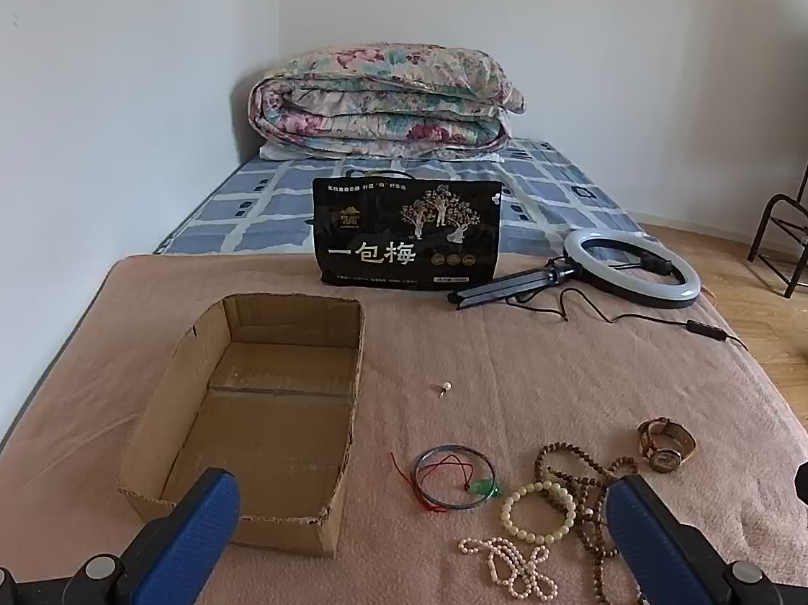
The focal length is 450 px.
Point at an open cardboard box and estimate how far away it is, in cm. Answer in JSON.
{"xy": [258, 420], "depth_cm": 39.6}
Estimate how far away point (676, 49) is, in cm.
128.4
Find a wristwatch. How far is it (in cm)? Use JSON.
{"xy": [665, 445], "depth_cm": 39.9}
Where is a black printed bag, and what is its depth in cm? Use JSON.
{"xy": [409, 233], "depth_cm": 55.1}
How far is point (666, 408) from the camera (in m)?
0.44
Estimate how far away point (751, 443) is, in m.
0.40
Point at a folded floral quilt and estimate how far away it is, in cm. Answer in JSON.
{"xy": [381, 103], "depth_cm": 105.4}
